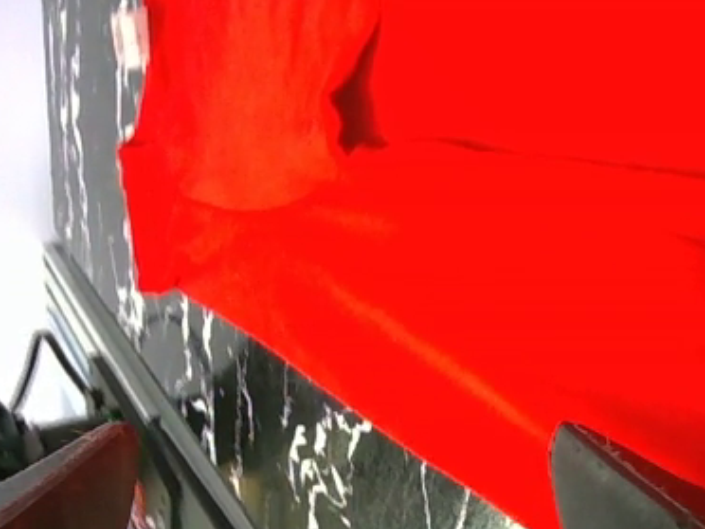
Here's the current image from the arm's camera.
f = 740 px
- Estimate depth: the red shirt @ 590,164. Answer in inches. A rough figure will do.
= 7
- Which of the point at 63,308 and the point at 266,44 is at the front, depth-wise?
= point at 266,44
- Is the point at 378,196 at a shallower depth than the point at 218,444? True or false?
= true
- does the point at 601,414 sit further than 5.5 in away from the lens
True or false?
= true
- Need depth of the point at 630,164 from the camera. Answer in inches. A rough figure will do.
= 7
